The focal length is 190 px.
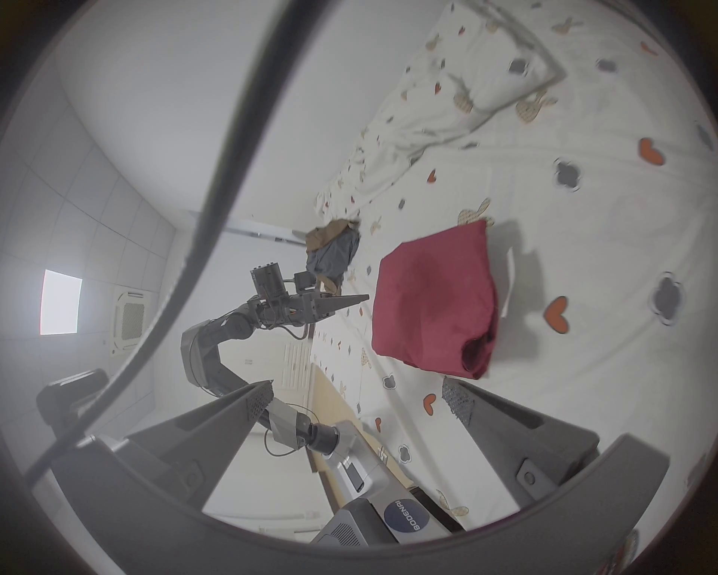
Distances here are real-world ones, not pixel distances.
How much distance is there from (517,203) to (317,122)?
3.931 ft

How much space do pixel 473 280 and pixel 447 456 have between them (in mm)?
306

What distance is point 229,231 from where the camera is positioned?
334.4cm

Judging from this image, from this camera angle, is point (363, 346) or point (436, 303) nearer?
point (436, 303)

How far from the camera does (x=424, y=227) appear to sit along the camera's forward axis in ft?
1.500

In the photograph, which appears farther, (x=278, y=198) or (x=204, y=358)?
(x=278, y=198)

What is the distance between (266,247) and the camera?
3.616 meters

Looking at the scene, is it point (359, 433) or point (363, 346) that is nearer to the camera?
point (359, 433)

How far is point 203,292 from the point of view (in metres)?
2.949

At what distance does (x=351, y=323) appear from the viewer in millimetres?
803

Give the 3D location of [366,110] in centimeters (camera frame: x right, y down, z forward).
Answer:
(4.3, -94.9, 81.4)

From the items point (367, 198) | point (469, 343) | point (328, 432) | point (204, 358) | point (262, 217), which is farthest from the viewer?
point (262, 217)

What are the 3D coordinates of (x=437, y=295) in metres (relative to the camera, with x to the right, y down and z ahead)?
(0.136, 0.013, 0.320)

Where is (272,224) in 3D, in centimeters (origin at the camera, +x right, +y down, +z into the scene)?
(-118.9, -86.8, 247.0)

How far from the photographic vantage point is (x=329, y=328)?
111.3cm

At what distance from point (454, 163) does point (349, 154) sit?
102.9 cm

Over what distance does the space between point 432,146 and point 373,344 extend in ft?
1.891

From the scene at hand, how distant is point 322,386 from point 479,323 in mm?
2713

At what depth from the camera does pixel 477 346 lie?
0.245 meters

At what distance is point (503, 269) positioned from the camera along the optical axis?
0.251m

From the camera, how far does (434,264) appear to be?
0.329 m

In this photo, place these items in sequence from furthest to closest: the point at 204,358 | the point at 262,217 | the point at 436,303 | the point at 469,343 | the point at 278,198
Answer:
the point at 262,217
the point at 278,198
the point at 204,358
the point at 436,303
the point at 469,343

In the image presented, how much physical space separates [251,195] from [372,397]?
2.133 metres
